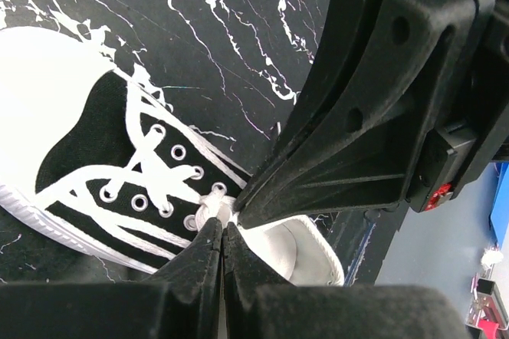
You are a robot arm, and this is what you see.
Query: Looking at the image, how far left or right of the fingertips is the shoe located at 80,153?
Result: 6.9 centimeters to the left
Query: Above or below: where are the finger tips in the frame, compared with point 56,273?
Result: Above
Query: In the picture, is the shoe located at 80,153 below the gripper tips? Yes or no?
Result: No
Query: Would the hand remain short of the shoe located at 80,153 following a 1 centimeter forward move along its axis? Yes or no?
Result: Yes
